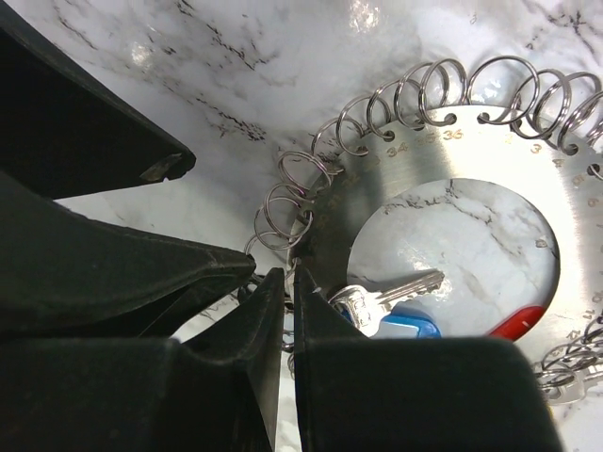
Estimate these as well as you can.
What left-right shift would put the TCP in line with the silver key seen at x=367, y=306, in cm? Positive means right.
+3.5
